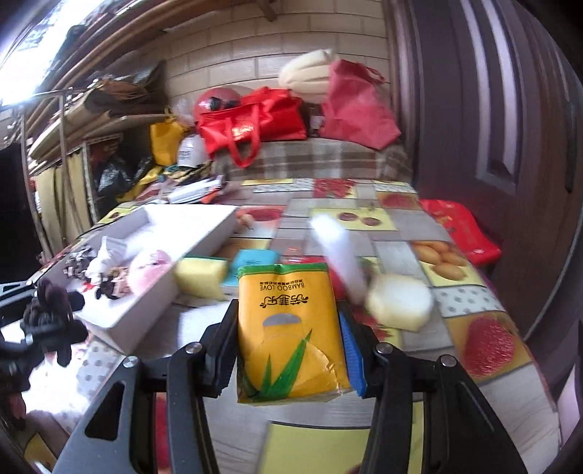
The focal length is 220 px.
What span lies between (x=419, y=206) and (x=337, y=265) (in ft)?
1.304

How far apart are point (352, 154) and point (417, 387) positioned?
73.8 cm

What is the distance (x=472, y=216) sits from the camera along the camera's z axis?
552mm

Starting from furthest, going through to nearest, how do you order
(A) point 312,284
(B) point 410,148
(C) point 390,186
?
(B) point 410,148 > (C) point 390,186 > (A) point 312,284

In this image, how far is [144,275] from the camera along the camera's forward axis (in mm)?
211

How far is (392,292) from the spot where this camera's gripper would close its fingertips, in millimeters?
120

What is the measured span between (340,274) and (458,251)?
0.246 meters

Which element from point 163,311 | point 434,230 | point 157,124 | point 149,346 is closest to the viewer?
point 149,346

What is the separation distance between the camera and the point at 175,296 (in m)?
0.238

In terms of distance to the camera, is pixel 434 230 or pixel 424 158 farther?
pixel 424 158

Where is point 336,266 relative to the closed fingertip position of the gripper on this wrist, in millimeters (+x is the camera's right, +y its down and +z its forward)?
(40, -19, 66)

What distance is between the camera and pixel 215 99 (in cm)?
77.4

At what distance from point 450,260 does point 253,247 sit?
0.990 feet

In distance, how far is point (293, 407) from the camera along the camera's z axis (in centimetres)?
13.3

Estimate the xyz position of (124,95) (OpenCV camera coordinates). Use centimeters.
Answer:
(-79.6, -73.0, 67.3)

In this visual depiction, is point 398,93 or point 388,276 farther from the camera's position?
point 398,93

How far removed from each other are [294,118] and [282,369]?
815mm

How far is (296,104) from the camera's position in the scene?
2.372 ft

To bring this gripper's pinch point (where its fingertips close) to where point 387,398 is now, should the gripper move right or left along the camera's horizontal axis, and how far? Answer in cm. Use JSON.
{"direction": "right", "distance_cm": 2.9}

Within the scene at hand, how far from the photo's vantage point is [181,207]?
41.2 centimetres

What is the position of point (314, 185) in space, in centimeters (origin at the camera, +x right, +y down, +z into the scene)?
(6.8, -16.2, 58.1)

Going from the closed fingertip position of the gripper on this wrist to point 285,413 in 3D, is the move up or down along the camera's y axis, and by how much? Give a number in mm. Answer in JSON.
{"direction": "down", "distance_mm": 83}

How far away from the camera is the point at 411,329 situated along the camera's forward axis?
17.6cm

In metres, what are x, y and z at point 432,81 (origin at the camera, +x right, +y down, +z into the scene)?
(0.490, -0.565, 0.491)

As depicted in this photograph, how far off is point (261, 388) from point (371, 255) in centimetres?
26.1

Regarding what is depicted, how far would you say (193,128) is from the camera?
0.904m

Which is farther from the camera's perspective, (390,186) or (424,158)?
(424,158)
